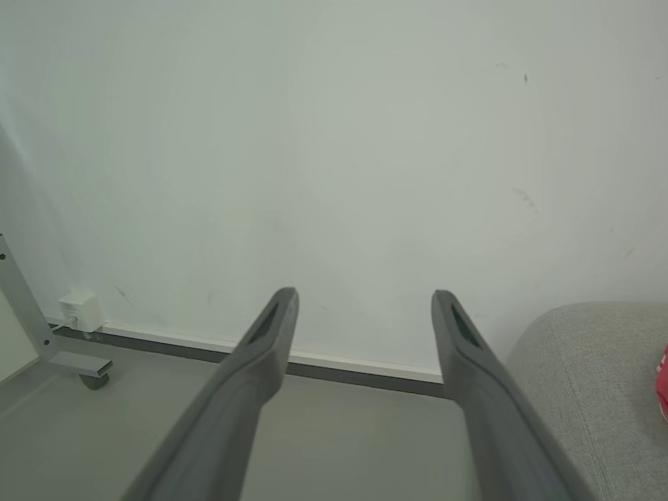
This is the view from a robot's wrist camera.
[request] Does point (x=609, y=149) or point (x=29, y=282) sit farther from the camera?
A. point (x=29, y=282)
B. point (x=609, y=149)
[reply] A
[request] Less than 0.4 m between the lens and point (x=108, y=399)?
A. No
B. Yes
[reply] A
[request] Report the depth value at point (x=543, y=96).
A. 0.30 m
B. 0.43 m
[reply] B
[request] which one is more distant point (x=374, y=438) or point (x=1, y=52)
A. point (x=374, y=438)
B. point (x=1, y=52)
[reply] B
[request] does point (x=481, y=382) sit further than 0.13 m away from the lens
A. Yes
B. No
[reply] B
